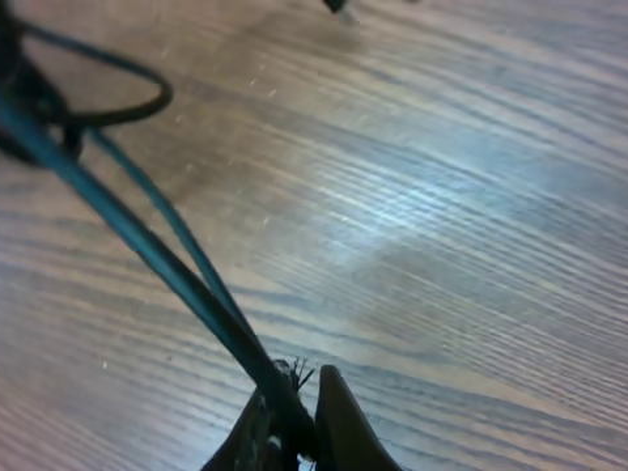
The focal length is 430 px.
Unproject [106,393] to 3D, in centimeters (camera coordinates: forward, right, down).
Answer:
(24.3, -11.9, 9.1)

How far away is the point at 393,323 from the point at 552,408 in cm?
8.2

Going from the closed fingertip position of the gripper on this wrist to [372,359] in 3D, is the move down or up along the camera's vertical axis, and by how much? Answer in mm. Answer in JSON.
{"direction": "down", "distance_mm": 28}

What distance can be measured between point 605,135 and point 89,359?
0.973 feet

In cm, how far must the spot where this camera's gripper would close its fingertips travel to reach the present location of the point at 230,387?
14.8

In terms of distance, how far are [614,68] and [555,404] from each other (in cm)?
16.0

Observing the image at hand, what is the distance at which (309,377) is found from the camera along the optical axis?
8.66 inches

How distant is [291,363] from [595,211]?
16.6 cm

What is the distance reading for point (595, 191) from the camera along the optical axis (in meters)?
0.197

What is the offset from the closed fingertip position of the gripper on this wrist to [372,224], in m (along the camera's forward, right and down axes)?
(0.122, 0.030, -0.040)

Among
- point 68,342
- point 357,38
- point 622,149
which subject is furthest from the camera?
point 68,342

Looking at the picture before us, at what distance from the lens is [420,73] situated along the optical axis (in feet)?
0.707

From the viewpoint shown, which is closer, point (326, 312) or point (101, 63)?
point (326, 312)

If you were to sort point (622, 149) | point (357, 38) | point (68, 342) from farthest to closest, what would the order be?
point (68, 342)
point (357, 38)
point (622, 149)

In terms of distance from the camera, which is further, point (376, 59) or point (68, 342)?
point (68, 342)

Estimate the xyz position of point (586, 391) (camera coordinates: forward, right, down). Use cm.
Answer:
(19.4, 12.6, 7.2)

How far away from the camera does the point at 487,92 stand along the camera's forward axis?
209mm

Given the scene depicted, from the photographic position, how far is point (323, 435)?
0.213ft

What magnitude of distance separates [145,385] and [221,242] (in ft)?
0.301

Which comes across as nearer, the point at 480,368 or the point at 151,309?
the point at 480,368

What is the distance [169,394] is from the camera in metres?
0.235

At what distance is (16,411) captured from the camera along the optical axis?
0.255 m

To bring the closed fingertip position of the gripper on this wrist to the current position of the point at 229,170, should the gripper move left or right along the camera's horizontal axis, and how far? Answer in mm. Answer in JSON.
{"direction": "left", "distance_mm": 46}

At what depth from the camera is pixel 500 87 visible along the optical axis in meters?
0.208

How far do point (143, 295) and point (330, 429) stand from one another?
0.202 metres

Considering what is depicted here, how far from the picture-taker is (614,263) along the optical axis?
0.194 meters

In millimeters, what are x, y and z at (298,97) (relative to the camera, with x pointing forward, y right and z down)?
(228, -8, -74)
